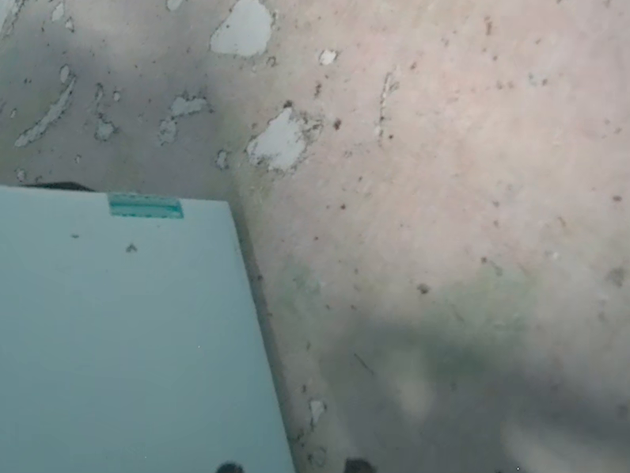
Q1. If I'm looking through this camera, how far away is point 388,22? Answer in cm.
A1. Depth: 12.9 cm.

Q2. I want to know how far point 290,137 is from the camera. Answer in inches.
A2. Close to 5.5 in.

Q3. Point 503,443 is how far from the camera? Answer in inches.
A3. About 4.4 in from the camera.

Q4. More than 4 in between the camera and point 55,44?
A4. Yes

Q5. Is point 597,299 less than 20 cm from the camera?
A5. Yes

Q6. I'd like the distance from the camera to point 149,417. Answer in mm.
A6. 107 mm, roughly.

